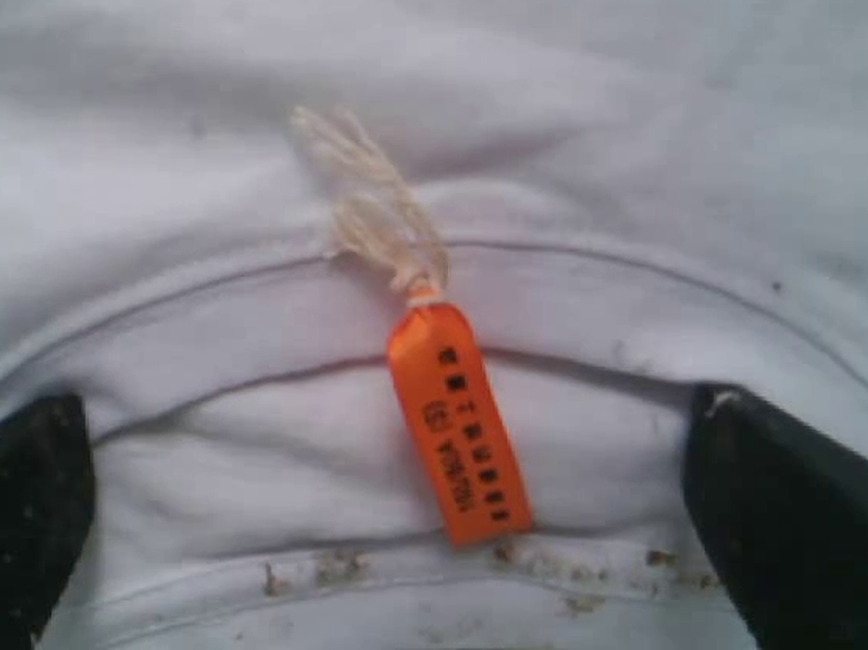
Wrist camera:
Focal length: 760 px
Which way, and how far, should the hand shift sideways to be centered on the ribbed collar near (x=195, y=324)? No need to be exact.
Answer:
3 centimeters left, approximately.
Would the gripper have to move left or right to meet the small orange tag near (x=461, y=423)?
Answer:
For the small orange tag near (x=461, y=423), it's right.
